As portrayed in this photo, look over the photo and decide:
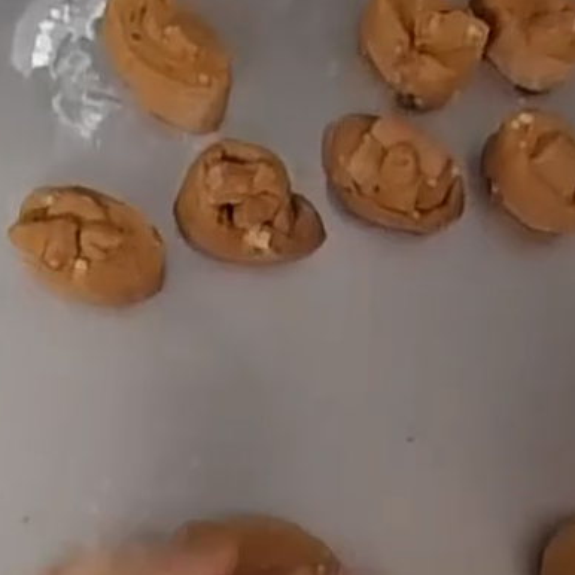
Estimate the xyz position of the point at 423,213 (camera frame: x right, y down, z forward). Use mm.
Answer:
(63, -34, 463)

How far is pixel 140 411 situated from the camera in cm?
47.6

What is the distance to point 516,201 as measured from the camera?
46.9cm

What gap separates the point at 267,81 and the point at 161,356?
144mm

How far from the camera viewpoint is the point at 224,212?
0.440 metres

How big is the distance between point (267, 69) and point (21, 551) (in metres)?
0.257

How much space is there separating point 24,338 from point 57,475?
0.066 meters

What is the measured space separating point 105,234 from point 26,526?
14.1cm

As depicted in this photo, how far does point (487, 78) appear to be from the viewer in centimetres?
49.7

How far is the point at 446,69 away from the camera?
1.532ft

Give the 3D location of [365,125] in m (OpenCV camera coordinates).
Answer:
(0.036, -0.073, 0.460)

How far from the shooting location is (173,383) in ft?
1.581

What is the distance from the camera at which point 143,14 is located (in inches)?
17.67

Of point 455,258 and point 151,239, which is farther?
point 455,258

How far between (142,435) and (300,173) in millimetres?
149

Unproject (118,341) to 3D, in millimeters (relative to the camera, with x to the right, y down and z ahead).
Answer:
(-80, 26, 474)

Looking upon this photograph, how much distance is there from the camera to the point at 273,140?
1.618 feet

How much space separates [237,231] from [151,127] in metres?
0.076

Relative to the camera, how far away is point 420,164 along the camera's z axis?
0.445 meters

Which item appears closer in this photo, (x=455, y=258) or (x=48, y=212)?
(x=48, y=212)

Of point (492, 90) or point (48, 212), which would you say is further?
point (492, 90)
